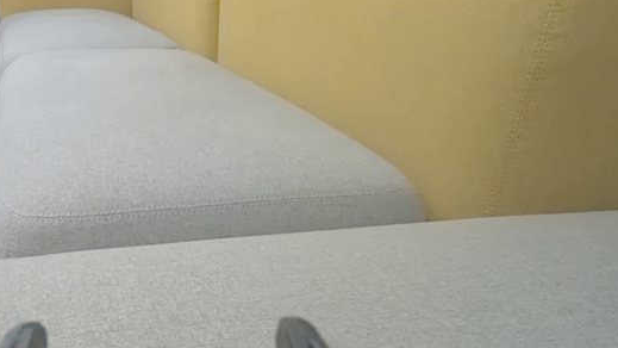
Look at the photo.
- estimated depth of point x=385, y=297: 41.8 cm
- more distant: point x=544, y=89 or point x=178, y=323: point x=544, y=89
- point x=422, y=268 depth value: 46.9 cm
